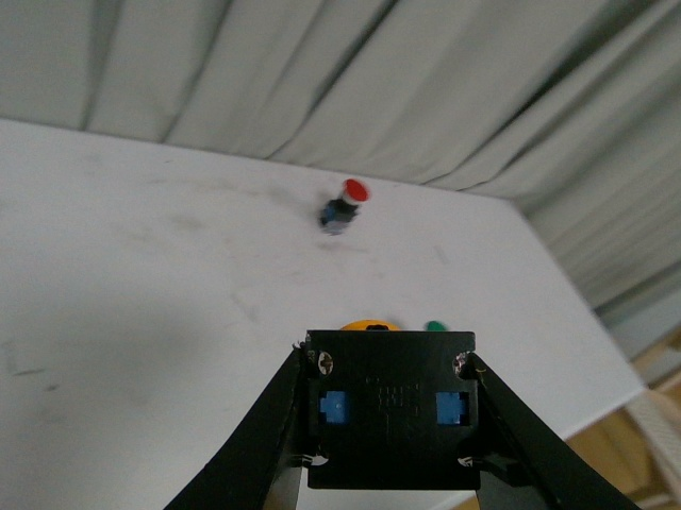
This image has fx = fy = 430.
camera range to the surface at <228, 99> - 46.6 centimeters
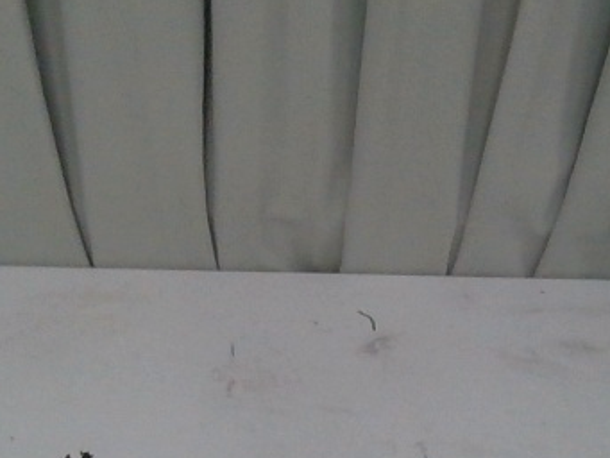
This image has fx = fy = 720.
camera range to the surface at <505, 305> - 66.1 centimeters
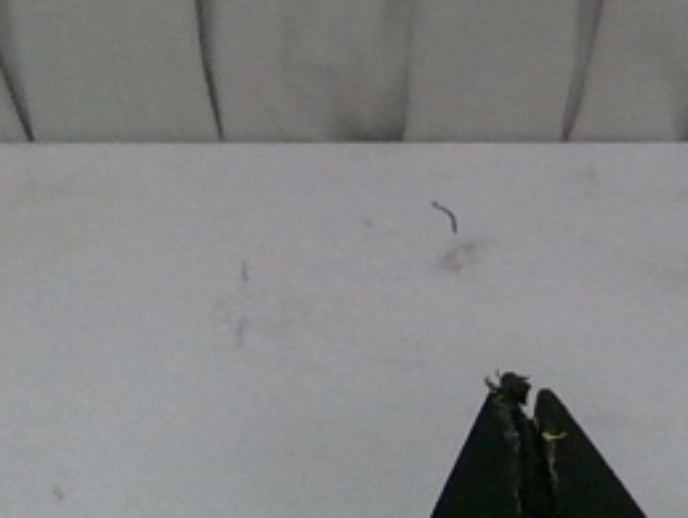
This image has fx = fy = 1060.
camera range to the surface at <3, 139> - 69.5 centimeters
